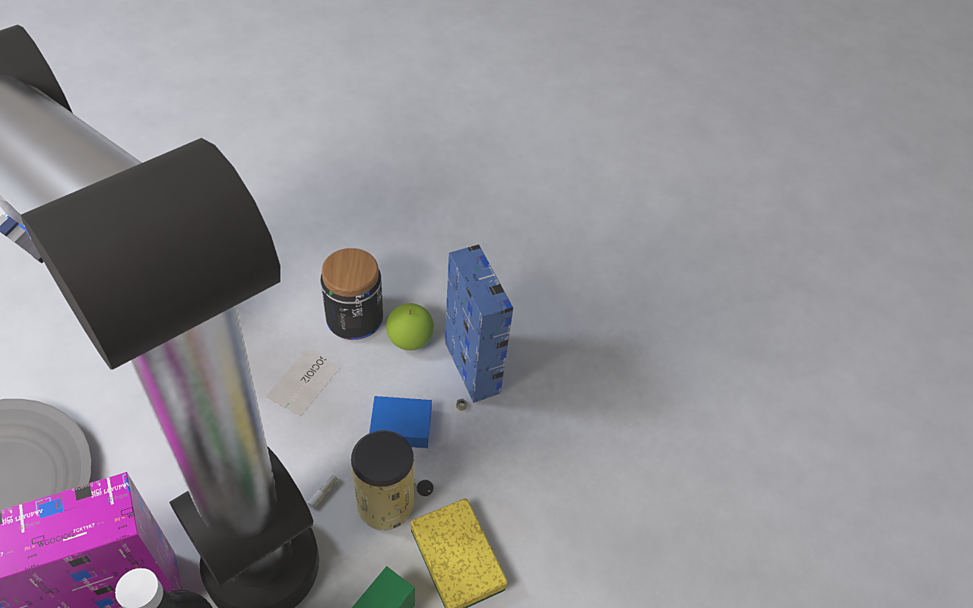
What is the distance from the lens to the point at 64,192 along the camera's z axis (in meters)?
0.487

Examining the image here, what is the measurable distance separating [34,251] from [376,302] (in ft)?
1.301

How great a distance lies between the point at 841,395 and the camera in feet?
3.760

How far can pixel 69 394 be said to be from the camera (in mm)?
1073

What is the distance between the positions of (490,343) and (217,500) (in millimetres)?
387

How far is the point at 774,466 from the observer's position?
1.076 metres

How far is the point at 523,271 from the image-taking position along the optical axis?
1.239 m

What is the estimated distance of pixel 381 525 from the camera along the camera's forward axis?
38.56 inches

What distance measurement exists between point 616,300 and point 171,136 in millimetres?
737

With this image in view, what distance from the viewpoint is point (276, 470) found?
2.715 feet

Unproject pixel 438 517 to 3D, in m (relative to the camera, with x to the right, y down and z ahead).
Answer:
(-0.055, 0.242, 0.980)

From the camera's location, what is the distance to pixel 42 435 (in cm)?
102.7

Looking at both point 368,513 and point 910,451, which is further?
point 910,451

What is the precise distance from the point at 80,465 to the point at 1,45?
54.0 centimetres

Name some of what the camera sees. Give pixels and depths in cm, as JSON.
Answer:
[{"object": "sponge", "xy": [458, 555], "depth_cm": 95.5}]

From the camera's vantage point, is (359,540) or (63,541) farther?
(359,540)

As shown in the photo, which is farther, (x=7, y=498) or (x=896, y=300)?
(x=896, y=300)

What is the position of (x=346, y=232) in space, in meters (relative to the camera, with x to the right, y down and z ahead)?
(-0.204, -0.105, 1.262)
